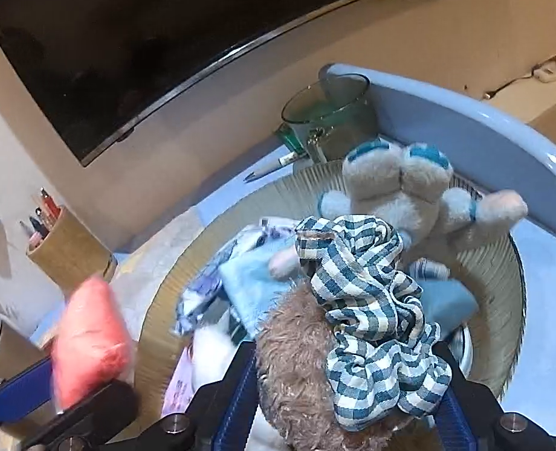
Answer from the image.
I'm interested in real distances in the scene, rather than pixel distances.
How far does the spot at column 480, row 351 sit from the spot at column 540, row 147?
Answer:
6.4in
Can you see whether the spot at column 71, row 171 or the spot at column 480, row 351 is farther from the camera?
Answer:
the spot at column 71, row 171
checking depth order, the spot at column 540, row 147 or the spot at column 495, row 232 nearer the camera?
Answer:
the spot at column 495, row 232
